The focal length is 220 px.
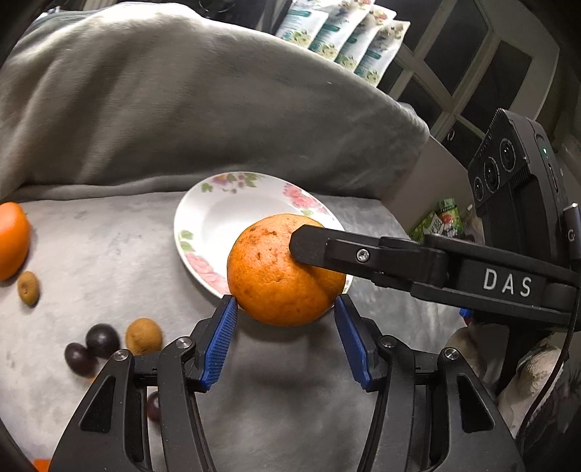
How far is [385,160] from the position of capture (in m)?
0.349

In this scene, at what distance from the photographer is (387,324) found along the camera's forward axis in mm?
220

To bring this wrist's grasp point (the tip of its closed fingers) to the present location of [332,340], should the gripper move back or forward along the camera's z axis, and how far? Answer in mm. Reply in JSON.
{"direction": "forward", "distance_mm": 55}

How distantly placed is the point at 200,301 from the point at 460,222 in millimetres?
779

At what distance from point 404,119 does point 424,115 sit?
153.1cm

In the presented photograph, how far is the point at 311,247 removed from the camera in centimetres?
10.4

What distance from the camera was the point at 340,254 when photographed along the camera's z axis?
0.091 meters

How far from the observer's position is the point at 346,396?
15.0 cm

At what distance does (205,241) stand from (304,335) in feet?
0.393

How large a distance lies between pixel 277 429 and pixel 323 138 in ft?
1.045

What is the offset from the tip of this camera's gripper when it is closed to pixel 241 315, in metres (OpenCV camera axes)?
(-0.036, 0.025, 0.042)

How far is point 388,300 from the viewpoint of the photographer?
0.249 metres

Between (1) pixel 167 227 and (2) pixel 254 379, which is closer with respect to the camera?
(2) pixel 254 379

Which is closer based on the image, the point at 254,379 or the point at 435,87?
the point at 254,379

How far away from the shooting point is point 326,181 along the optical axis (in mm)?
340

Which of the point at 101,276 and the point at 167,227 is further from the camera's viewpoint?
the point at 167,227

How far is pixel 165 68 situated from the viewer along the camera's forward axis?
0.131m

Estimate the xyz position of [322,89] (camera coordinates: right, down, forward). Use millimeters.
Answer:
(42, -177, 213)

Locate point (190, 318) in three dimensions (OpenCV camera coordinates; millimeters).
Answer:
(-74, 59, 154)

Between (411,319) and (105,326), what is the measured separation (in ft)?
1.024

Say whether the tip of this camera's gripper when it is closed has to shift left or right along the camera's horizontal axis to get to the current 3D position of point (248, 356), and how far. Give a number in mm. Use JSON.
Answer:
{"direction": "left", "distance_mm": 28}

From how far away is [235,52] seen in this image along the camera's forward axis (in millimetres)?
147

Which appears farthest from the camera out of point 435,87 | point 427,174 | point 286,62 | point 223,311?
point 435,87

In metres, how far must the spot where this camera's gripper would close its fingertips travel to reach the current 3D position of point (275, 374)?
0.069

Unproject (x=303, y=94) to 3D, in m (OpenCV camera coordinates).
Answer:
(0.019, -0.165, 0.212)

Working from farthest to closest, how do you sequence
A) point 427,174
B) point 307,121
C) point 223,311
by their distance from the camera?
point 427,174 → point 307,121 → point 223,311

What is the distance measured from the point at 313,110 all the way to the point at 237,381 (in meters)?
0.284
